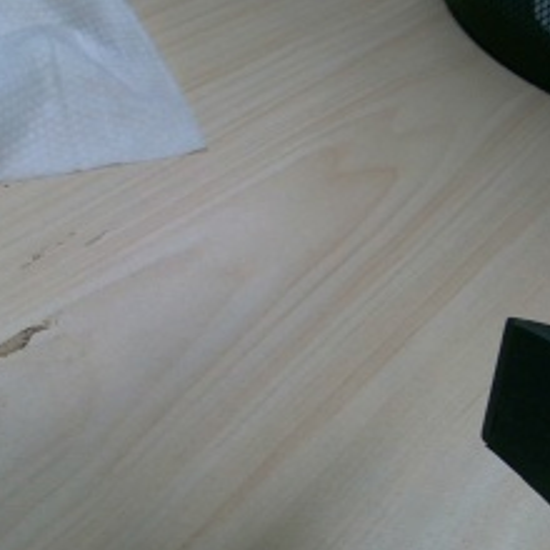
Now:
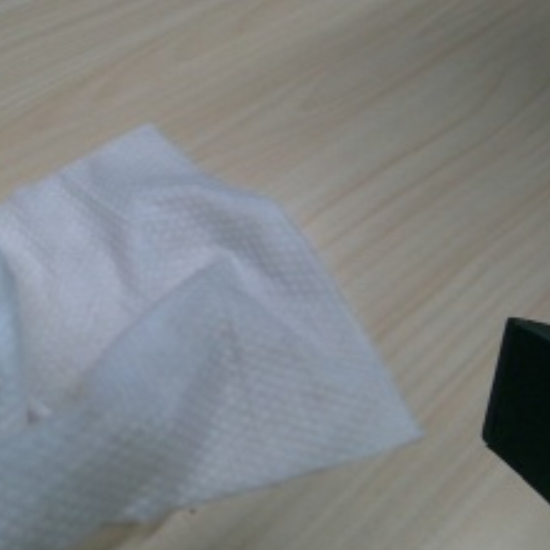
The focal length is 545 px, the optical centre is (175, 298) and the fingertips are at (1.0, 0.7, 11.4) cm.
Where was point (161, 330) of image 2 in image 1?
out of view
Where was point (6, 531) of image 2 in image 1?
out of view
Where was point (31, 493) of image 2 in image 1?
out of view
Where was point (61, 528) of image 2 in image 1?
out of view
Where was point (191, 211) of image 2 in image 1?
out of view
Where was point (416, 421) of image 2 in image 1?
[205, 140]
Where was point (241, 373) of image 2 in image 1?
[59, 95]
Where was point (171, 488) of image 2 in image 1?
out of view
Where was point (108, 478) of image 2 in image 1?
out of view
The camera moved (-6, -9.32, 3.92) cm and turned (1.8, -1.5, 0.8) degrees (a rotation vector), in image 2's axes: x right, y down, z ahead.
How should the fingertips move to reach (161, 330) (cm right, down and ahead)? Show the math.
Same point in image 1: out of view, so can't triangulate
Estimated depth ≈ 16.4 cm
Right of the camera = (x - centre x) × depth / focal length = (161 - 175) × 16.4 / 545 = -0.4 cm
Down from the camera = (y - centre y) × depth / focal length = (330 - 298) × 16.4 / 545 = 1.0 cm
From the fingertips = (right, down, depth) - fingertips = (-0.4, 1.0, 16.4) - (1.0, 0.7, 11.4) = (-1.4, 0.3, 5.0) cm
If I closed now, would that point be between the fingertips? no
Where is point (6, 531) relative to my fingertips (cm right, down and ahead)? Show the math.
Same point in image 1: out of view, so can't triangulate
Estimated depth ≈ 12.4 cm
Right of the camera = (x - centre x) × depth / focal length = (6 - 175) × 12.4 / 545 = -3.8 cm
Down from the camera = (y - centre y) × depth / focal length = (531 - 298) × 12.4 / 545 = 5.3 cm
From the fingertips = (right, down, depth) - fingertips = (-3.8, 5.3, 12.4) - (1.0, 0.7, 11.4) = (-4.8, 4.6, 1.0) cm
If I closed now, would that point be between the fingertips? no
